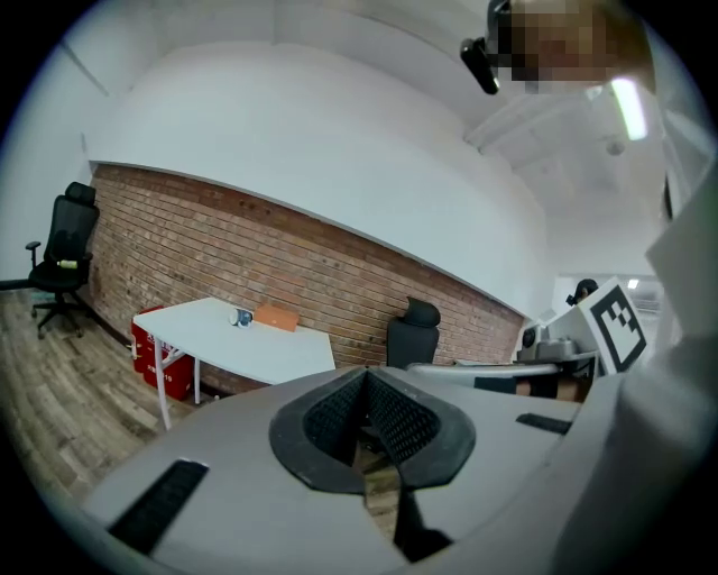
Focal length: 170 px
Query: depth of the table located at (264,346)
Measure in centimeters.
Result: 61
Query: does the point at (316,266) exceed 60 cm in distance from the camera
Write 1 for yes and 0 for no.
Result: 1
Query: What's the distance to the point at (247,381) from the camera position? Measure in centimeters.
Result: 94
